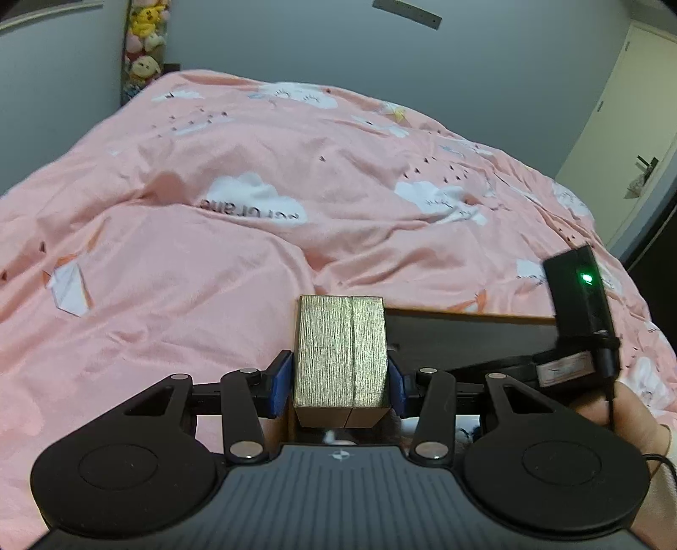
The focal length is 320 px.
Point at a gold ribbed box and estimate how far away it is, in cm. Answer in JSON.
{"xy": [341, 356], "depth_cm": 12.9}
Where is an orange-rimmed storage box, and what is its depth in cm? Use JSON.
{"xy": [466, 315], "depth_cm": 24.2}
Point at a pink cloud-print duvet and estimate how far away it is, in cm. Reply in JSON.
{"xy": [254, 212], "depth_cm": 40.5}
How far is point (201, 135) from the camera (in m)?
0.386
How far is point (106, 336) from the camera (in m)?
0.210
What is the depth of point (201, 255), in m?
0.309
